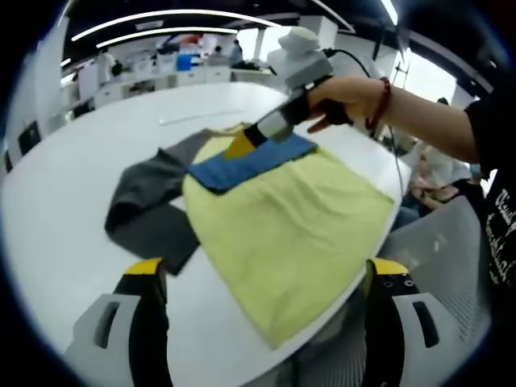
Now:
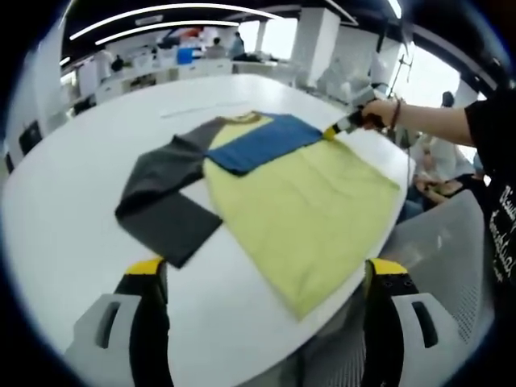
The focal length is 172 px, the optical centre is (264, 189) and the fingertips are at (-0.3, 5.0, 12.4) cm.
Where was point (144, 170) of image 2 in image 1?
[129, 183]
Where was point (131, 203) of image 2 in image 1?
[118, 215]
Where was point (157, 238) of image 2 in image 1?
[144, 251]
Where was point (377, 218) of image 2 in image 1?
[366, 235]
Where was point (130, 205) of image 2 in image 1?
[116, 217]
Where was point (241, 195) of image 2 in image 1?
[219, 216]
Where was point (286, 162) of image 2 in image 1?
[271, 178]
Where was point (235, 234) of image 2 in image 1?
[210, 258]
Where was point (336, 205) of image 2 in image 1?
[321, 224]
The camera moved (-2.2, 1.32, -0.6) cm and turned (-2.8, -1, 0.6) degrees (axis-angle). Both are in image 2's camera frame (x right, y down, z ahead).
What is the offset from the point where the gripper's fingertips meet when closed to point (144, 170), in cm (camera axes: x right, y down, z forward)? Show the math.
In image 1: (129, 183)
Lens distortion: too large to triangulate
Estimated depth ≈ 23.7 cm
Right of the camera ≈ -20.2 cm
Down from the camera ≈ -3.2 cm
Offset = (right, down, depth) − fingertips = (-20.2, -3.2, 23.7) − (-0.3, 5.0, 12.4) = (-19.9, -8.2, 11.3) cm
Between the fingers? no
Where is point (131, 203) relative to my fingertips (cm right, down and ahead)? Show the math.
In image 1: (118, 215)
Lens distortion: too large to triangulate
Estimated depth ≈ 18.9 cm
Right of the camera ≈ -18.8 cm
Down from the camera ≈ 2.0 cm
Offset = (right, down, depth) − fingertips = (-18.8, 2.0, 18.9) − (-0.3, 5.0, 12.4) = (-18.5, -3.0, 6.5) cm
Between the fingers? no
